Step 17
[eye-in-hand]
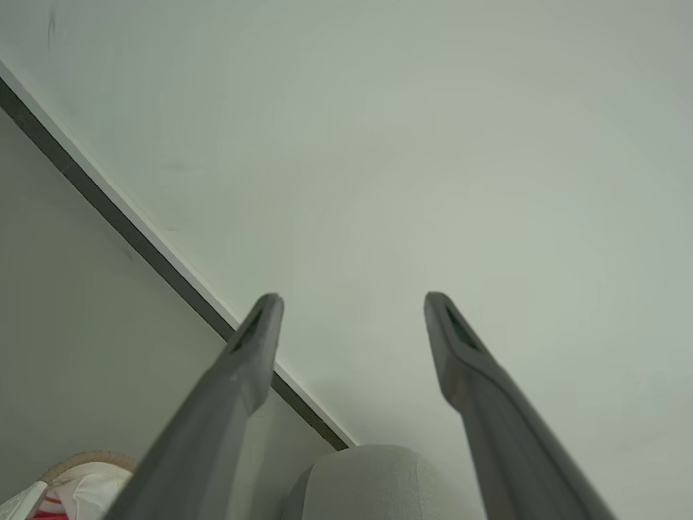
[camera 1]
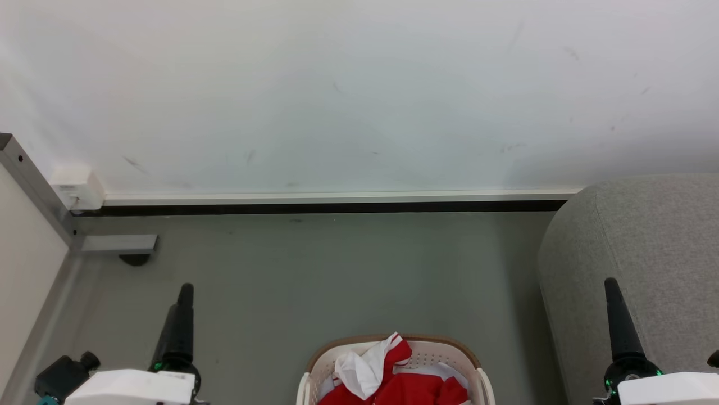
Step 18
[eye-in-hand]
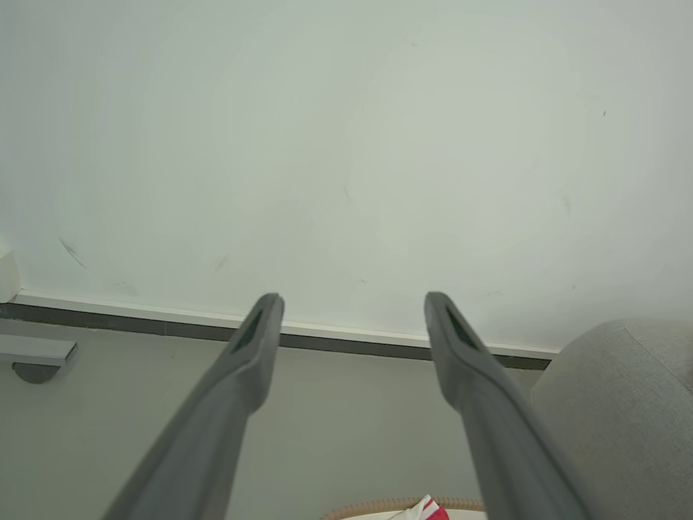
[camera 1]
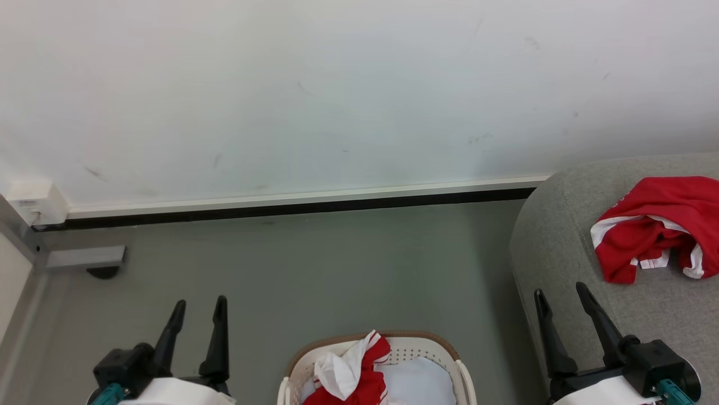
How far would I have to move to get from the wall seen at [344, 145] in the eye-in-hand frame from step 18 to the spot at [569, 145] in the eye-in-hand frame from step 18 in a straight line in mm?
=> approx 395 mm
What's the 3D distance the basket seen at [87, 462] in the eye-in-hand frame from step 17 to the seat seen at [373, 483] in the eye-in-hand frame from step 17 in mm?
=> ~449 mm
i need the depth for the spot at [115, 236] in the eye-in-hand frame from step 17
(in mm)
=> 671 mm, roughly.
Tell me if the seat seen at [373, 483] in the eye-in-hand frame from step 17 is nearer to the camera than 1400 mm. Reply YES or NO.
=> YES
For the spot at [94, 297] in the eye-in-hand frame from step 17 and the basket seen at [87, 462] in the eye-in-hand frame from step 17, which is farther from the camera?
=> The spot at [94, 297] in the eye-in-hand frame from step 17 lies farther out.
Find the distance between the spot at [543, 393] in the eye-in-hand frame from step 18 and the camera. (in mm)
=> I'd say 606 mm.
